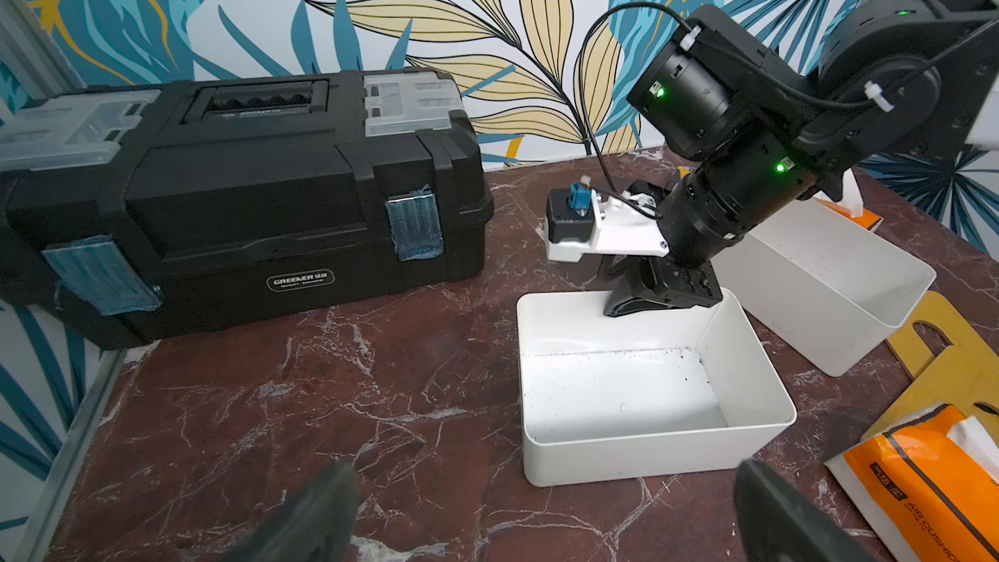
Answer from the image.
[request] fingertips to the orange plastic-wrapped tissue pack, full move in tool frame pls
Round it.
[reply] 31 centimetres right / 20 centimetres down / 10 centimetres forward.
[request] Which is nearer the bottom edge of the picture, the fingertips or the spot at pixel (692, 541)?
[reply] The spot at pixel (692, 541).
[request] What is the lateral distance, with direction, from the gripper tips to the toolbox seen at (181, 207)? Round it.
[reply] 30 centimetres left.
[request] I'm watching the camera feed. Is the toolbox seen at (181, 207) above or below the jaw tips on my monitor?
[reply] Above.
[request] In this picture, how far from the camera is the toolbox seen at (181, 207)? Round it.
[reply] 32 centimetres.
